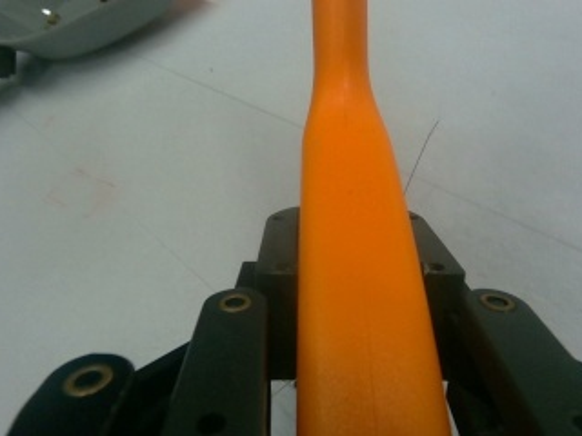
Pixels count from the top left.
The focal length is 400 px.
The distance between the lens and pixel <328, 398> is 6.2 cm.
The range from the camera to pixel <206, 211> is 19.7 cm.
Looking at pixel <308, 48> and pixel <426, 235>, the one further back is pixel <308, 48>.
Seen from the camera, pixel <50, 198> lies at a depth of 24.1 cm.
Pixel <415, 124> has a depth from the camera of 18.7 cm.
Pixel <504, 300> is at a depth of 7.1 cm.
